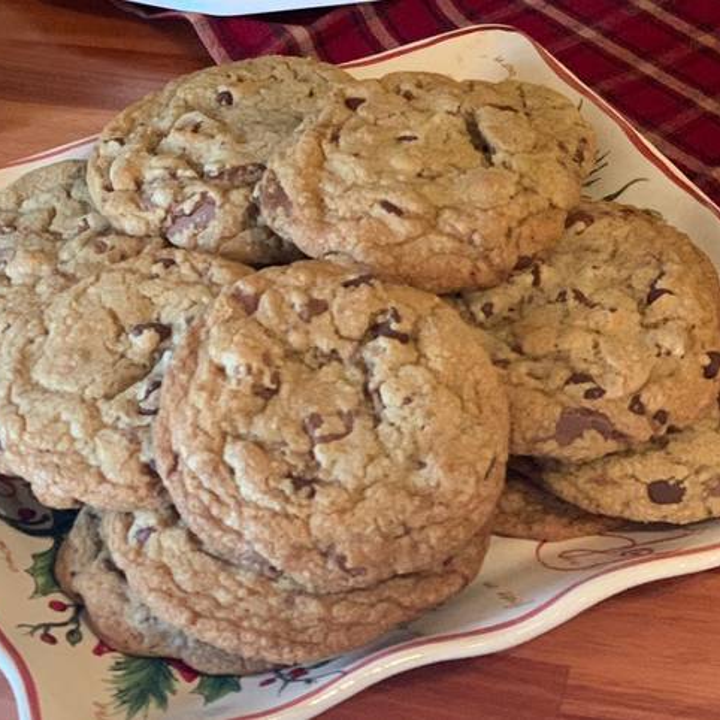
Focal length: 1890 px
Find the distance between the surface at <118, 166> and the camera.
Roughly 548 millimetres from the viewpoint.
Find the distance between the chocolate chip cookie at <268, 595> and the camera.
Roughly 474 millimetres from the viewpoint.
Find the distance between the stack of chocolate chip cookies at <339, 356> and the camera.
Roughly 489 millimetres from the viewpoint.
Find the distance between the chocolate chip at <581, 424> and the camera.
Roughly 497 millimetres from the viewpoint.
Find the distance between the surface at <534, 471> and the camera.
Roughly 517 millimetres from the viewpoint.
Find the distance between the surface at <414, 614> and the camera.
Roughly 487 millimetres from the viewpoint.
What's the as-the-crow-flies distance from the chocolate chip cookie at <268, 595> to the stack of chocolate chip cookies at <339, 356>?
Estimated: 64 millimetres.
